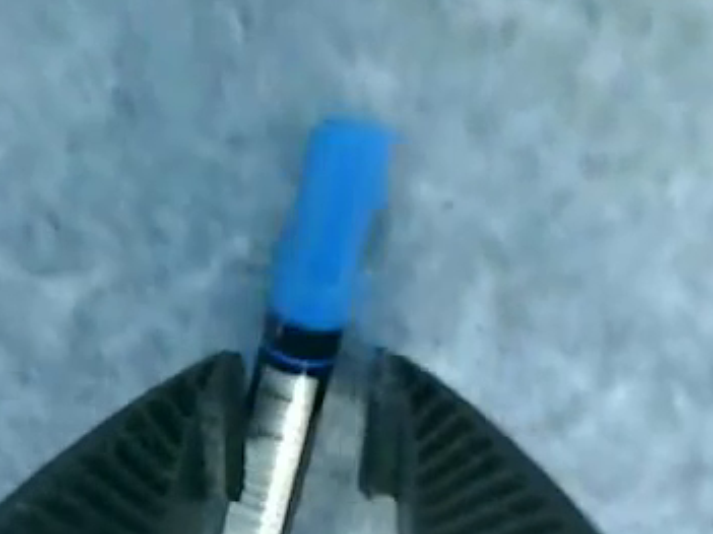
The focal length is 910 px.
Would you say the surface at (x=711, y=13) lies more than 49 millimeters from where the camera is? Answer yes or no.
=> Yes
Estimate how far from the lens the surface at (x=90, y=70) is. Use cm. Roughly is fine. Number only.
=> 11
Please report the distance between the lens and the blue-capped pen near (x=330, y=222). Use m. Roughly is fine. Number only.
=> 0.12
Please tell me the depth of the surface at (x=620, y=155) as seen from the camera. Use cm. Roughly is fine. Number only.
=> 12
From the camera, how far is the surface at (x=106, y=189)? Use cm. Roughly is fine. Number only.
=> 12
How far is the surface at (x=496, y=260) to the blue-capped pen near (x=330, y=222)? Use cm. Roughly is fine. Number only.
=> 2
